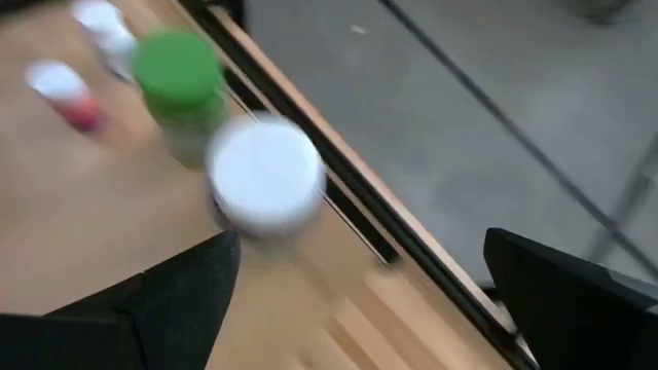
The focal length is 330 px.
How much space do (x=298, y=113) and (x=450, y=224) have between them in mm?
1072

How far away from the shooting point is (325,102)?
1414 millimetres

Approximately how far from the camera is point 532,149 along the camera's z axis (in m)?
1.586

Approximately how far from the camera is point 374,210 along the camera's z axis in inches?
16.63

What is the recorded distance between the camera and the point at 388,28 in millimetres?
1646

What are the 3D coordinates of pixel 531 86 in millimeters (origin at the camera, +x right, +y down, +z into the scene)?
(1000, -513, 1710)

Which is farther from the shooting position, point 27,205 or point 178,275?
point 27,205

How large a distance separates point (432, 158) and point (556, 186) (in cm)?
63.5

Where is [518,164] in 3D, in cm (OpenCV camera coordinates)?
(84.5, -9.9, 154.7)

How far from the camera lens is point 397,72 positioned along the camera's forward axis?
1.568 m

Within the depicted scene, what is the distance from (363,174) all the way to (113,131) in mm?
302

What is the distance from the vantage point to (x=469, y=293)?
1.387 feet

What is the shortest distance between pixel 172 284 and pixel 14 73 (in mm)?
477

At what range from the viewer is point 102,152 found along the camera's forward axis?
37.5 cm

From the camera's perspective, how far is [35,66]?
0.386 meters

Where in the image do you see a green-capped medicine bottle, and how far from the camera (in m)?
(181, 71), 0.179 m

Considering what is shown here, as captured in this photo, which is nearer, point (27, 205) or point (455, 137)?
point (27, 205)

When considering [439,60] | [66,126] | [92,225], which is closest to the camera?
[92,225]
